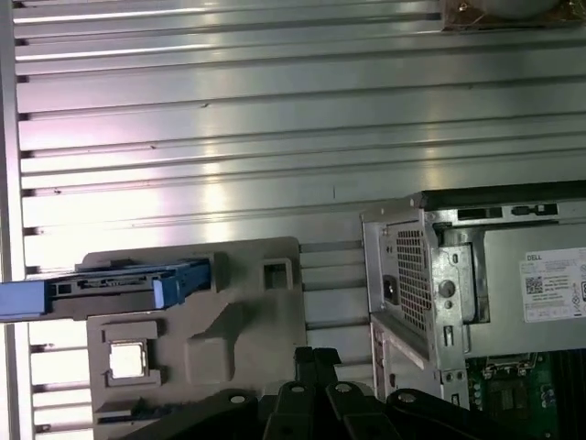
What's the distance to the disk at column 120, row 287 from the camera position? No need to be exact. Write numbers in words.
twenty-two centimetres
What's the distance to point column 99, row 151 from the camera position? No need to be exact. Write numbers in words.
thirty-eight centimetres
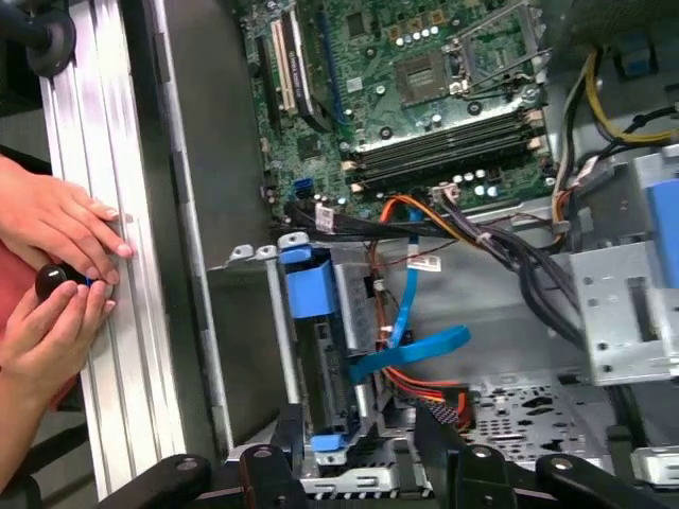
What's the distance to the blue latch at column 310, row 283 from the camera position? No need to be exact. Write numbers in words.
twenty-four centimetres
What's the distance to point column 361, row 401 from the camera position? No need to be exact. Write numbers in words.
twenty-four centimetres
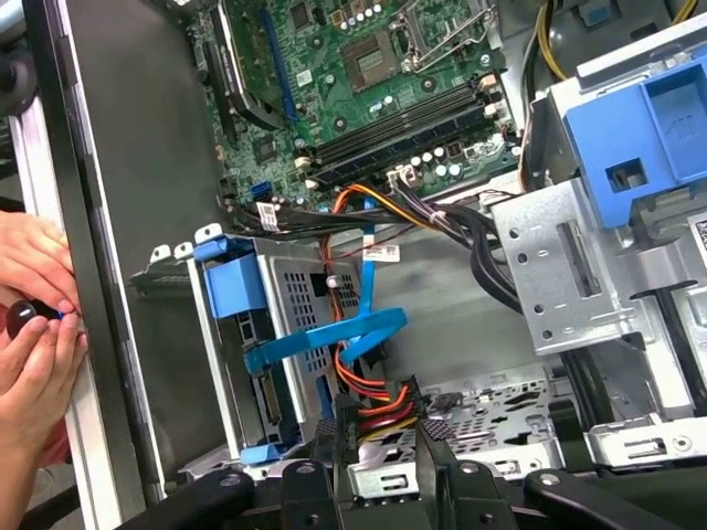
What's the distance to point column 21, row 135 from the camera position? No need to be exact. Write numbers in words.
fifty-three centimetres
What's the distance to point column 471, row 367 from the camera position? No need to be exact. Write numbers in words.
thirty-four centimetres
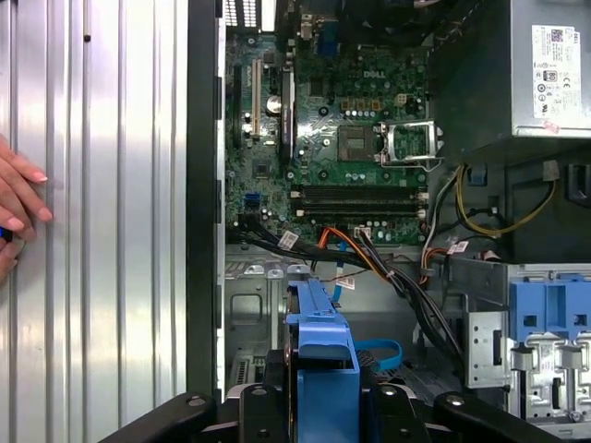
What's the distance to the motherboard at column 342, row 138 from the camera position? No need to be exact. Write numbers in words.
forty-three centimetres
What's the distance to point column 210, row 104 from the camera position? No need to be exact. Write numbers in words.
twenty-six centimetres
